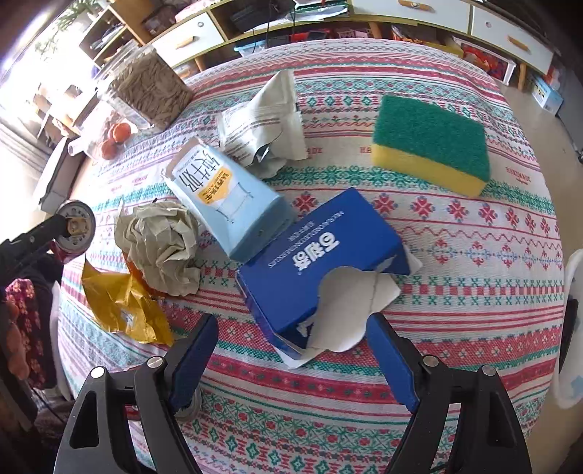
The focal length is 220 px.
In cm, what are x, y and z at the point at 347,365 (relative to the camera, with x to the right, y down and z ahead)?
(3.3, 6.7, 12.5)

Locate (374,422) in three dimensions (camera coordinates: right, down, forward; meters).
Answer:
(0.052, 0.106, 0.108)

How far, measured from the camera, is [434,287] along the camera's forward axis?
0.121 metres

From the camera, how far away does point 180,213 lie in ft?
0.480

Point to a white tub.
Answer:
[569,387]

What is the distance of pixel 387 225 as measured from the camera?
0.119m

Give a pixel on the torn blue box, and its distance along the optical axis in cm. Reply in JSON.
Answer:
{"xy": [320, 255], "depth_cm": 12.3}

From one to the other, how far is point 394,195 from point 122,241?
211 millimetres

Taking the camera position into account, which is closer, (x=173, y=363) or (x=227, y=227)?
(x=173, y=363)

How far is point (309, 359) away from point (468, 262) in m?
0.124

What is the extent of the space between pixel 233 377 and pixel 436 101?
0.996 feet

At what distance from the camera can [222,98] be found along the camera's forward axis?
0.223 metres

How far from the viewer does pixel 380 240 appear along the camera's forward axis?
11.8cm

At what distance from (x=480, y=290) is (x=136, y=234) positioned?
0.245 m

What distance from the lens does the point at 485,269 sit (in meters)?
0.111

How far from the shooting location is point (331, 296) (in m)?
0.138

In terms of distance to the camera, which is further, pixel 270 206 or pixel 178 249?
pixel 178 249

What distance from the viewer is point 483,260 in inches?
4.45
